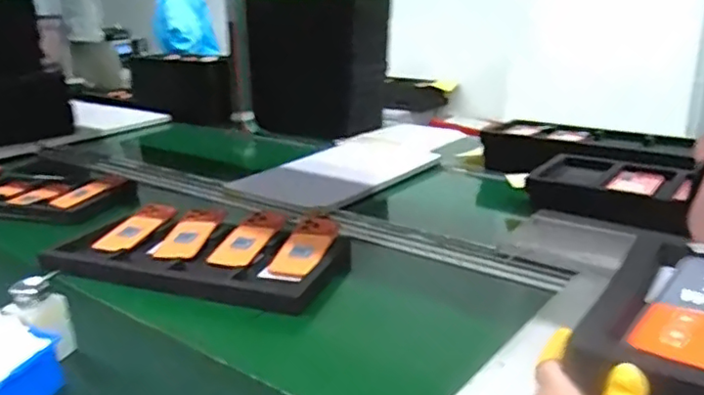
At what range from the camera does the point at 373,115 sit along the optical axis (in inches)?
81.42

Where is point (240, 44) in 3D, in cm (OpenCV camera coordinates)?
(-34.7, -47.4, 182.8)

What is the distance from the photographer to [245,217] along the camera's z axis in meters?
1.081

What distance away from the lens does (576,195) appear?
1128mm

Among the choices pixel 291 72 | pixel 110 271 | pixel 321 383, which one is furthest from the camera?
pixel 291 72

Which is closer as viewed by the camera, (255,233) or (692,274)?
(692,274)

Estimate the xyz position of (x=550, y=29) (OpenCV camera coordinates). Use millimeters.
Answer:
(881, -746, 2628)

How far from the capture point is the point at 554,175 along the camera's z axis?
1.169 meters

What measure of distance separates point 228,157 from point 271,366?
1.322 m

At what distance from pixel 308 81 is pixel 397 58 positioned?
110.8 cm

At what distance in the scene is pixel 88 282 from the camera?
0.907 metres

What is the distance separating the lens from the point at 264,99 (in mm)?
1882

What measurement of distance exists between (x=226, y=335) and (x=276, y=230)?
276 millimetres

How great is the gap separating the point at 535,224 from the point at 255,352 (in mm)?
592

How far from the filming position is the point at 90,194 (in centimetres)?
129.1

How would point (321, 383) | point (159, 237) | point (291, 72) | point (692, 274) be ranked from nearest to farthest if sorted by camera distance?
point (692, 274) → point (321, 383) → point (159, 237) → point (291, 72)

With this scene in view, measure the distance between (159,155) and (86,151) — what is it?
0.252 m

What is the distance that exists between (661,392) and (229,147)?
5.819 feet

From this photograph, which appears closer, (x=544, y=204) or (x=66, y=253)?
(x=66, y=253)

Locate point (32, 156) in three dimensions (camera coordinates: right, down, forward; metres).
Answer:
(-0.948, -0.121, 1.754)

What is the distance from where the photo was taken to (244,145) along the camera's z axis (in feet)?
6.455

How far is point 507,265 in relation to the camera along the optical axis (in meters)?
0.970
